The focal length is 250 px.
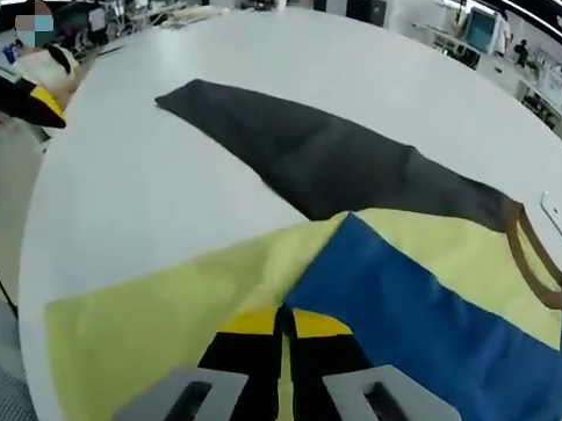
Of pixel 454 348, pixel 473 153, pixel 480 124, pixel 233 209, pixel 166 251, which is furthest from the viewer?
pixel 480 124

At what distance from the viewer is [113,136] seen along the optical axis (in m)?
0.251

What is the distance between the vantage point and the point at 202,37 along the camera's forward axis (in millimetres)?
564

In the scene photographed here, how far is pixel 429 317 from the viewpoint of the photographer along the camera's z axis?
123 millimetres

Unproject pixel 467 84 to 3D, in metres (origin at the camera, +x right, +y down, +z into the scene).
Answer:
(0.465, -0.312, 0.421)

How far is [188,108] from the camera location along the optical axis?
277mm

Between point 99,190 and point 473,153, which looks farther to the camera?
point 473,153

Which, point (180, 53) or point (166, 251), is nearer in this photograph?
point (166, 251)

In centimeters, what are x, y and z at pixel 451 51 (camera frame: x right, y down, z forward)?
(264.3, -245.0, 252.8)

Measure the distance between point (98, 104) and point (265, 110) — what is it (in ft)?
1.069

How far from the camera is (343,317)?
12.7 centimetres

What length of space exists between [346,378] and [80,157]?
341 mm

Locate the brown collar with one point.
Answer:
(533, 259)

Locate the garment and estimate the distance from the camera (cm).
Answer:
[267,294], 13.0 cm

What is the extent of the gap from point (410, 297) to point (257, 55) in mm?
479

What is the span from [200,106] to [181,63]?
24.0 centimetres

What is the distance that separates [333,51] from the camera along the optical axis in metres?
0.446

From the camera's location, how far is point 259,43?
1.575 ft

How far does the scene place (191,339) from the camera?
0.118 metres
